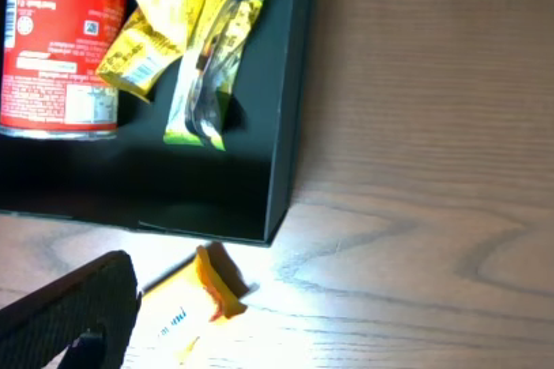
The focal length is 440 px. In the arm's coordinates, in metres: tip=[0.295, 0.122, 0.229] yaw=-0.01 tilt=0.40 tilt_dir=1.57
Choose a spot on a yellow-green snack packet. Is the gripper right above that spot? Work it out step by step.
Yellow-green snack packet: pixel (233, 3)
Going straight down, the gripper lands at: (346, 160)
Error right in the picture ~ -0.076 m
Error up in the picture ~ 0.109 m
Picture right, in the arm's axes = (cos(yaw), sin(yaw)) = (cos(-0.01), sin(-0.01)) = (1.000, -0.010)
Picture up, in the arm's axes = (-sin(yaw), cos(yaw)) = (0.010, 1.000)
Move = error right * picture right + error up * picture up = -0.076 * (1.000, -0.010) + 0.109 * (0.010, 1.000) = (-0.075, 0.110) m
Target = tip + move = (0.295, 0.122) + (-0.075, 0.110) = (0.220, 0.232) m
Length of the move = sqrt((-0.075)**2 + 0.110**2) = 0.133 m
Lined up (within 0.02 m)? 0.133 >= 0.02, so no
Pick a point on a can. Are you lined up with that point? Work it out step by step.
Can: pixel (64, 7)
Going straight down, the gripper lands at: (346, 160)
Error right in the picture ~ -0.169 m
Error up in the picture ~ 0.099 m
Picture right, in the arm's axes = (cos(yaw), sin(yaw)) = (cos(-0.01), sin(-0.01)) = (1.000, -0.010)
Picture up, in the arm's axes = (-sin(yaw), cos(yaw)) = (0.010, 1.000)
Move = error right * picture right + error up * picture up = -0.169 * (1.000, -0.010) + 0.099 * (0.010, 1.000) = (-0.168, 0.101) m
Target = tip + move = (0.295, 0.122) + (-0.168, 0.101) = (0.127, 0.223) m
Length of the move = sqrt((-0.168)**2 + 0.101**2) = 0.196 m
Lined up (within 0.02 m)? 0.196 >= 0.02, so no
